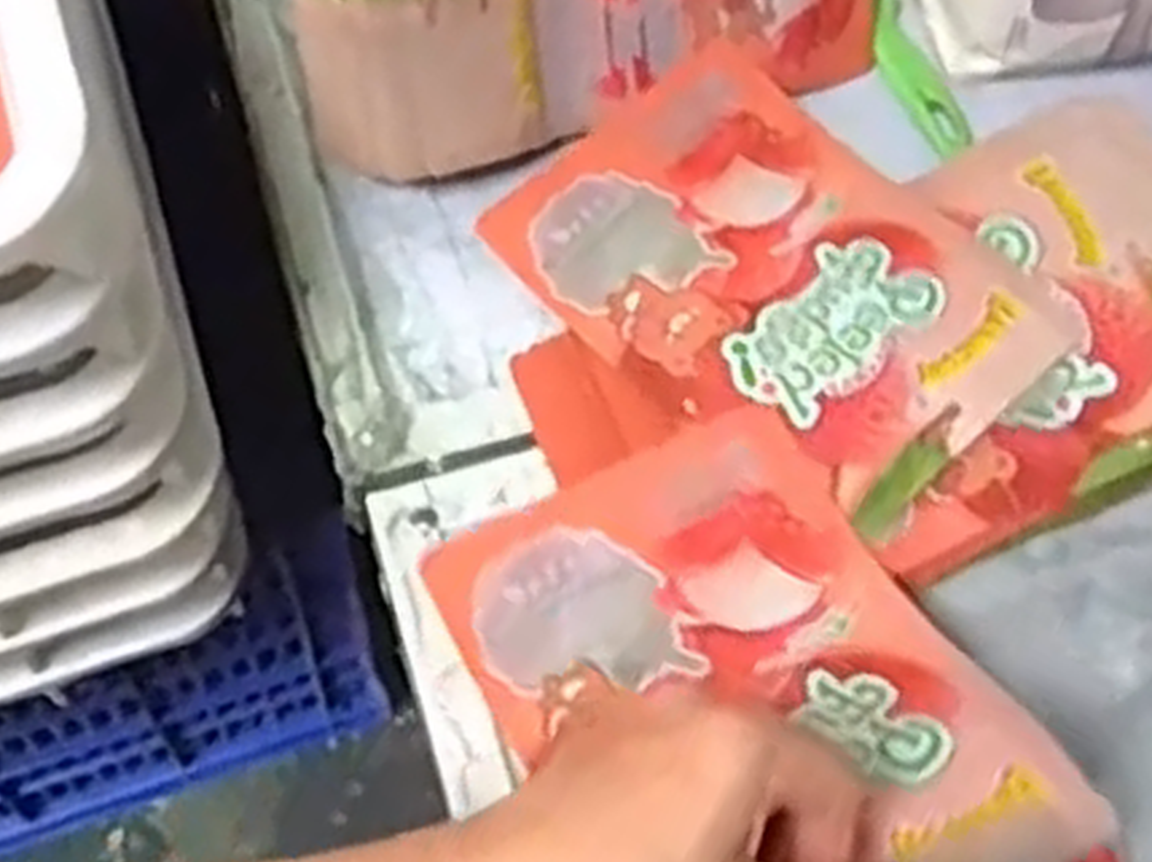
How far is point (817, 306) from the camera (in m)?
0.655
